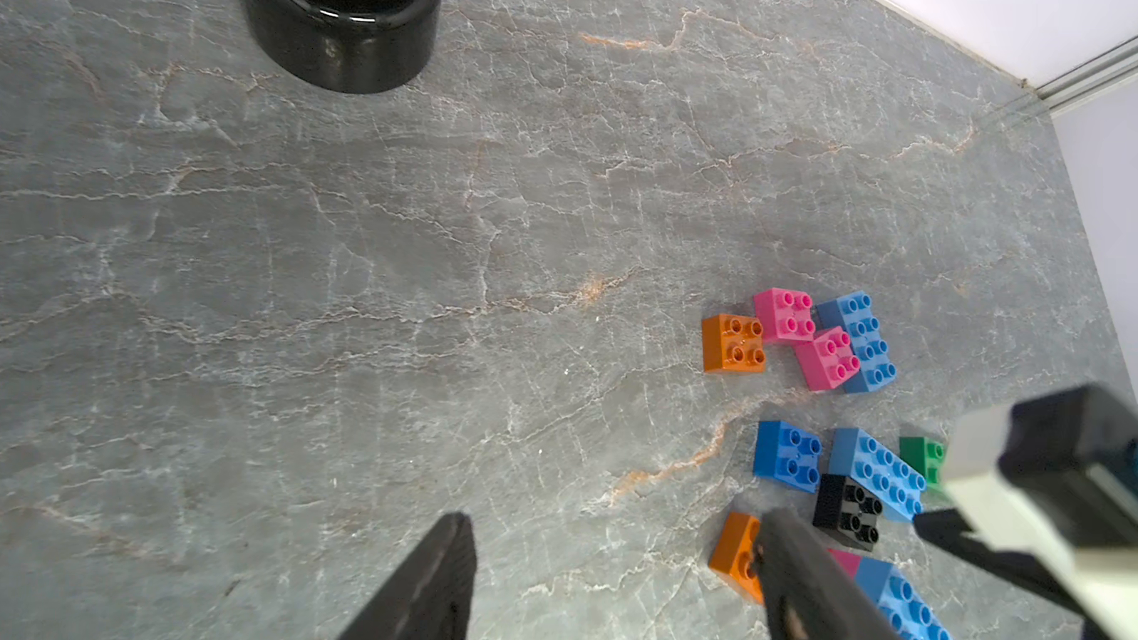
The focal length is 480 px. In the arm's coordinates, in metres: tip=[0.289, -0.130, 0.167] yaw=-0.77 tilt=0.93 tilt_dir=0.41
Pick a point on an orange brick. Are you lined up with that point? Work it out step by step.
Orange brick: pixel (732, 336)
Where the gripper would land, going straight down: (458, 494)
Error right in the picture ≈ 0.151 m
Error up in the picture ≈ 0.081 m
Picture right, in the arm's axes = (cos(yaw), sin(yaw)) = (cos(-0.77), sin(-0.77)) = (0.718, -0.696)
Picture up, in the arm's axes = (-sin(yaw), cos(yaw)) = (0.696, 0.718)
Move = error right × picture right + error up × picture up = 0.151 × (0.718, -0.696) + 0.081 × (0.696, 0.718) = (0.165, -0.047) m
Target = tip + move = (0.289, -0.130) + (0.165, -0.047) = (0.454, -0.177) m
Distance to move = √(0.165² + (-0.047)²) = 0.172 m
Lined up (within 0.02 m)? 0.172 ≥ 0.02, so no
